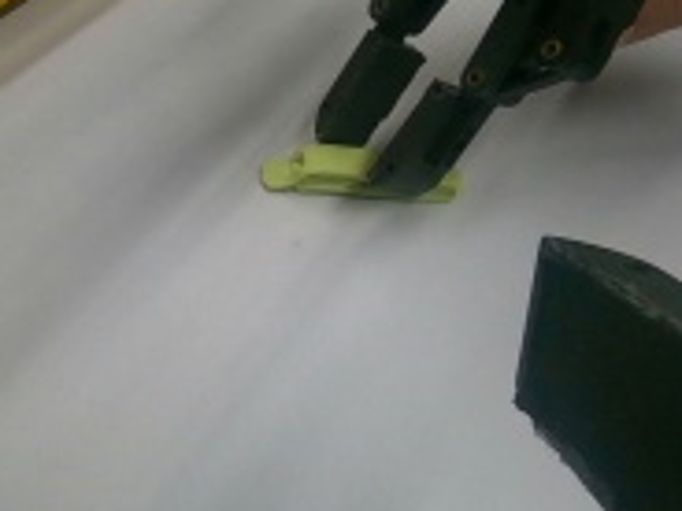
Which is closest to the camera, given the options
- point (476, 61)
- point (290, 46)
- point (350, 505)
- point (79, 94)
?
point (350, 505)

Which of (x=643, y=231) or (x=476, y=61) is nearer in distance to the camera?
(x=476, y=61)

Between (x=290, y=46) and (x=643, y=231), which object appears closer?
(x=643, y=231)

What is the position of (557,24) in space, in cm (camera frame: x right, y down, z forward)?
(5.7, -6.3, 23.1)

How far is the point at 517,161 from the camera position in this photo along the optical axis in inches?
12.21

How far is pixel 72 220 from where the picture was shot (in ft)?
0.841

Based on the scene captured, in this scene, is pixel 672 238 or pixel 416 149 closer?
pixel 416 149

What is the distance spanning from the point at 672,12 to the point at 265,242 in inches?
5.46

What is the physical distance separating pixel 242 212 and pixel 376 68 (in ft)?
0.214

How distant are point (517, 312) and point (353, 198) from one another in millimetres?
64

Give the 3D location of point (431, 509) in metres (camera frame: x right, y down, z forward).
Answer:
(0.022, 0.066, 0.221)

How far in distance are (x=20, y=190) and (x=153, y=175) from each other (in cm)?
4.7

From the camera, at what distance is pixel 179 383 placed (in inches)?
8.99

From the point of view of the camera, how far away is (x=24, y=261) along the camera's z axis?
24.3 centimetres

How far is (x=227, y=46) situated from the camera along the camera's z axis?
32.6 centimetres

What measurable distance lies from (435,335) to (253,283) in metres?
0.057

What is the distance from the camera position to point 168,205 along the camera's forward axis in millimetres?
268

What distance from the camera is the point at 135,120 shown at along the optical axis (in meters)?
0.291

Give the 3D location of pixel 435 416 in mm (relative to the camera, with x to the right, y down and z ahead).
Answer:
(25, 45, 238)

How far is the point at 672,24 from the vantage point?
26.5 centimetres

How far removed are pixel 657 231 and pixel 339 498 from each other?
0.152 meters

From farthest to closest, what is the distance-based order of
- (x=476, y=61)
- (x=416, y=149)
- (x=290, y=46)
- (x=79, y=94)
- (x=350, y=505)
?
(x=290, y=46) → (x=79, y=94) → (x=416, y=149) → (x=476, y=61) → (x=350, y=505)

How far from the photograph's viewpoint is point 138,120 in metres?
0.291
